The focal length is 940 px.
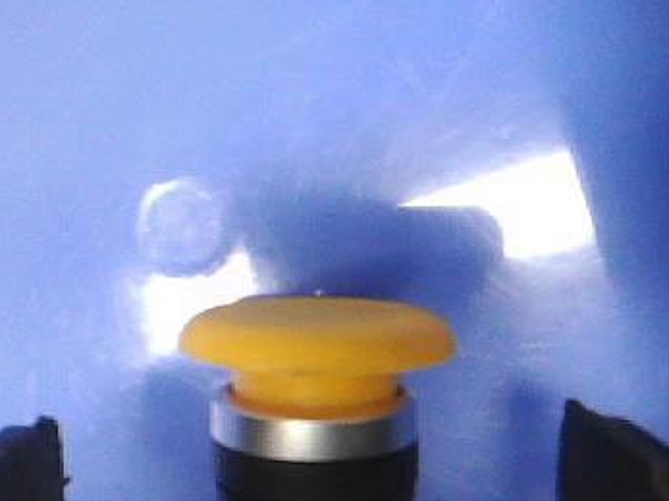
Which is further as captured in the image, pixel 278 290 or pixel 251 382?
pixel 278 290

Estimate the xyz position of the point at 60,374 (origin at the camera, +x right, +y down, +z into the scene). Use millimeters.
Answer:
(-46, 21, 158)

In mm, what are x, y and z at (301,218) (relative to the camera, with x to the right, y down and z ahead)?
(-5, -5, 155)

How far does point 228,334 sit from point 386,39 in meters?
0.06

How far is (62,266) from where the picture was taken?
0.16 meters

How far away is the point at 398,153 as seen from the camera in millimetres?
153

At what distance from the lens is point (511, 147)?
150 millimetres

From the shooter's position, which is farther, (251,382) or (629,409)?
(629,409)

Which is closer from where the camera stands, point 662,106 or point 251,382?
point 251,382

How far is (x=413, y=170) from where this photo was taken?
153 mm

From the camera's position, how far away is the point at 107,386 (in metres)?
0.16

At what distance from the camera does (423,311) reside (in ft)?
0.47

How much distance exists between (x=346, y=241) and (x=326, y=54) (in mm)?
31

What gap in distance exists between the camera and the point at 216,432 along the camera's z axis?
0.12m

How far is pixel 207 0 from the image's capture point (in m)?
0.16

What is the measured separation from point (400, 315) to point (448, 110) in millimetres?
37

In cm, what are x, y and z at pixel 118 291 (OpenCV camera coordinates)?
(-3.6, 0.7, 15.8)

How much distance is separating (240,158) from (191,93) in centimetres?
1.4

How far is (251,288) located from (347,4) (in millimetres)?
49

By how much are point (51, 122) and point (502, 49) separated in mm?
75

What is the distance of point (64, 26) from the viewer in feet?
0.52
